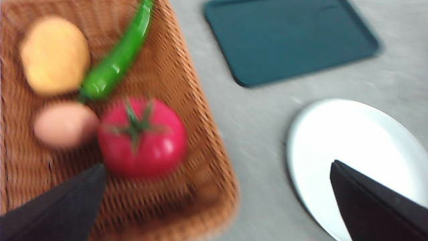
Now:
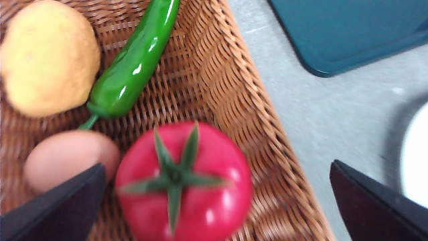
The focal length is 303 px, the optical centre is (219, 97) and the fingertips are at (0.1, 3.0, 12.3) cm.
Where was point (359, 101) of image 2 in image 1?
[270, 105]
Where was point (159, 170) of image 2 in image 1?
[128, 124]
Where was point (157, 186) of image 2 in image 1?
[126, 133]
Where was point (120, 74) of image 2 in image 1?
[105, 71]
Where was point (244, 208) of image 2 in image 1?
[180, 153]
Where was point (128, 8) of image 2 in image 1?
[112, 30]
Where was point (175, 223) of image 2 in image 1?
[135, 155]
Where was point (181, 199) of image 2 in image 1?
[141, 141]
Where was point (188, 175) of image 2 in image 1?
[145, 127]
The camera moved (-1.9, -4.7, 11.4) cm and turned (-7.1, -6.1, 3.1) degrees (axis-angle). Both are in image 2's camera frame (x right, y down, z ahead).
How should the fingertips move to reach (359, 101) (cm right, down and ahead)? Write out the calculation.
Match in image 1: (270, 105)
Lens distortion: small
Corrected for the turn = (270, 105) rotated by (7.1, 6.1, -3.1) degrees = (304, 63)
Shift in x = 304 - 359 = -55 px
Pixels from centre = 304 - 219 = 85 px
Depth = (focal length · move right - pixels from centre · move ahead) / shift = (303 · (-1.9) - 85 · 11.4) / (-55) = (-575.7 - 969) / (-55) = -1544.7 / (-55) = 28.1 cm
Right of the camera = (x - centre x) · depth / focal length = (359 - 219) · 28.1 / 303 = 13.0 cm
Down from the camera = (y - centre y) · depth / focal length = (101 - 97) · 28.1 / 303 = 0.4 cm
From the fingertips = (right, down, depth) - fingertips = (13.0, 0.4, 28.1) - (0.1, 3.0, 12.3) = (12.9, -2.6, 15.8) cm
Would closing now pinch that exact spot? no
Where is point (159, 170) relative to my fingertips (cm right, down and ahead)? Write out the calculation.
Match in image 1: (128, 124)
Lens distortion: small
Corrected for the turn = (128, 124) rotated by (7.1, 6.1, -3.1) degrees = (163, 90)
Shift in y = 90 - 170 = -80 px
Pixels from centre = 90 - 97 = -7 px
Depth = (focal length · move down - pixels from centre · move ahead) / shift = (303 · (-4.7) - (-7) · 11.4) / (-80) = (-1424.1 - (-79.8)) / (-80) = -1344.3 / (-80) = 16.8 cm
Right of the camera = (x - centre x) · depth / focal length = (159 - 219) · 16.8 / 303 = -3.3 cm
Down from the camera = (y - centre y) · depth / focal length = (170 - 97) · 16.8 / 303 = 4.0 cm
From the fingertips = (right, down, depth) - fingertips = (-3.3, 4.0, 16.8) - (0.1, 3.0, 12.3) = (-3.4, 1.0, 4.5) cm
Would closing now pinch that exact spot? no
